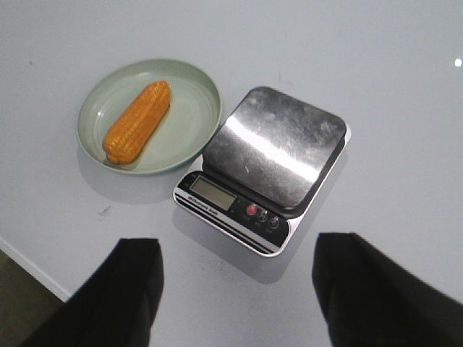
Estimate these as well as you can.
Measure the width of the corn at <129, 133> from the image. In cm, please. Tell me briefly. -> My estimate is 4.4 cm.
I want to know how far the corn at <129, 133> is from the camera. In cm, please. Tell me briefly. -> I'd estimate 44.1 cm.
